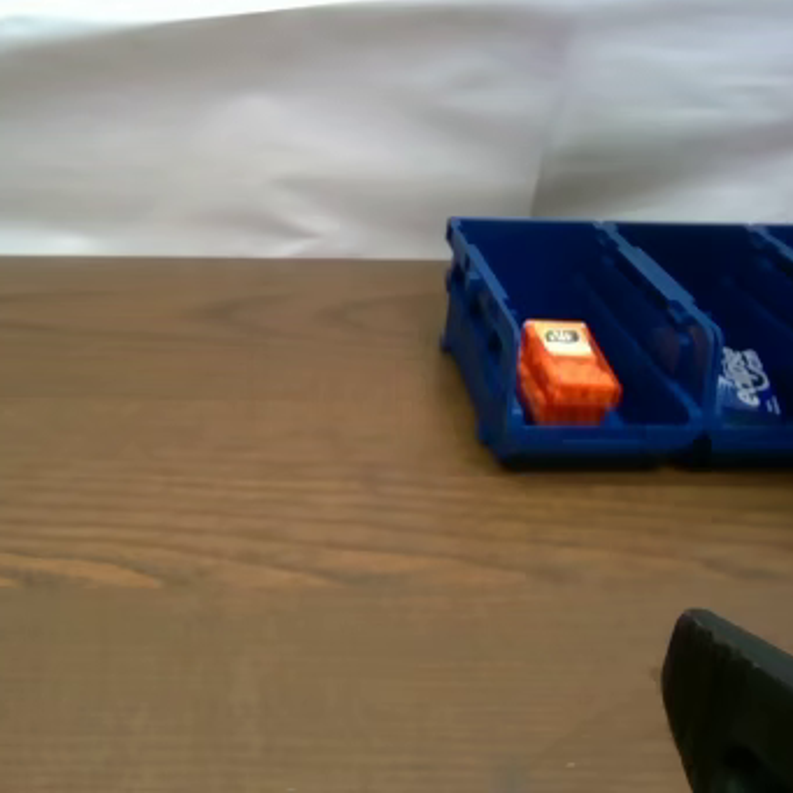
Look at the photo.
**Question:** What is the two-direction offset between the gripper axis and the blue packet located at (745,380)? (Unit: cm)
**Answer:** 24.7 centimeters right / 12.4 centimeters down.

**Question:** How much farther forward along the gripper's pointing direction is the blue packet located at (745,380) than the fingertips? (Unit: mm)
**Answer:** 336 millimeters.

